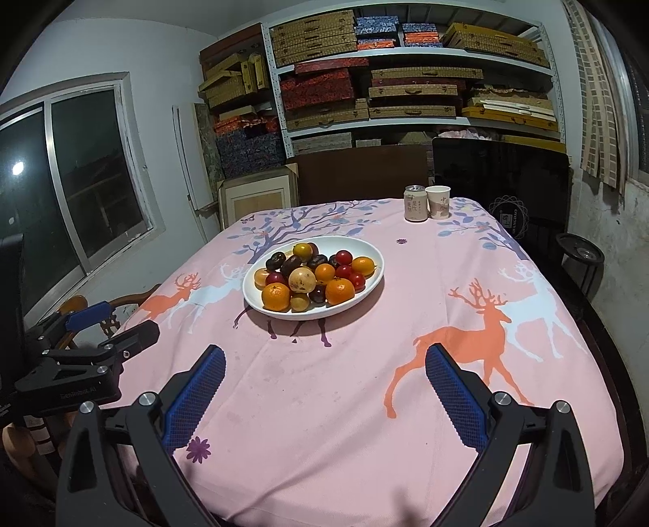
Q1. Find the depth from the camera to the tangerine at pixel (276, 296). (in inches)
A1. Around 14.9 inches.

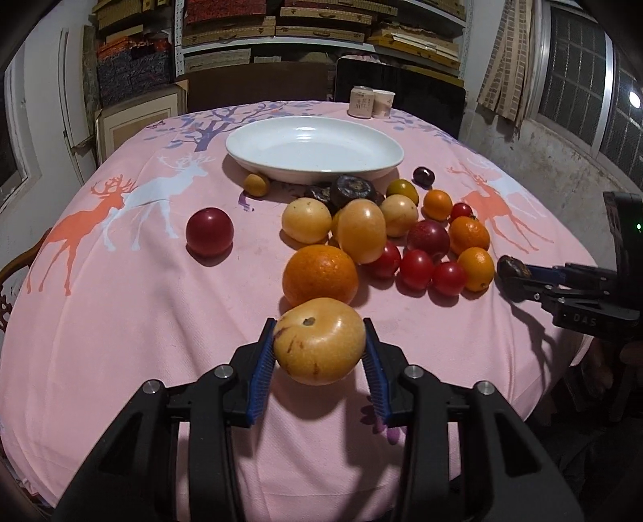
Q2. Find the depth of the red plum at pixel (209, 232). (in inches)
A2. Around 7.0 inches.

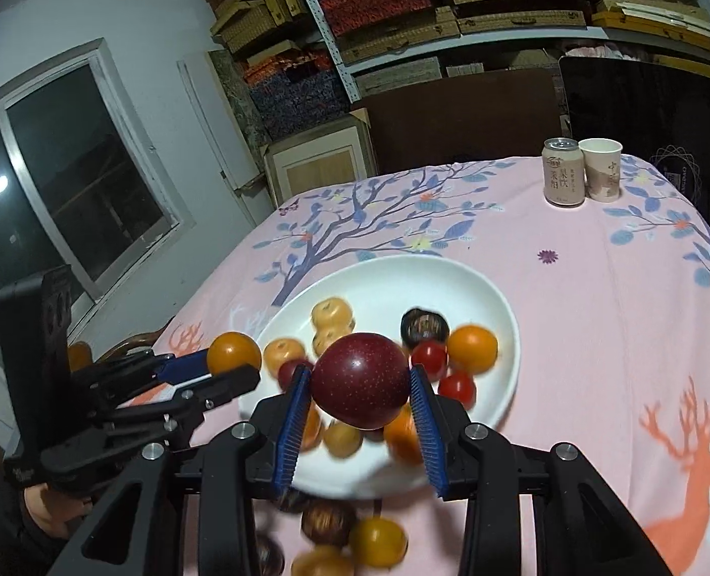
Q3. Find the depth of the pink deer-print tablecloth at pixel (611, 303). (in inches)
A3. Around 8.9 inches.

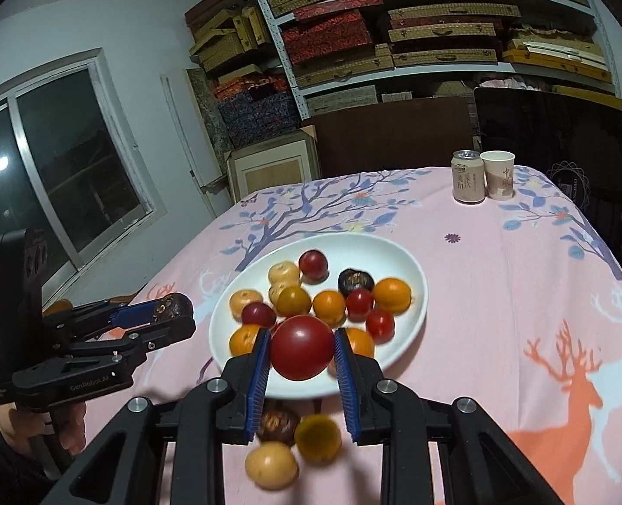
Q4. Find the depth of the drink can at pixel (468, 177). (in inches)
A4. Around 16.1 inches.

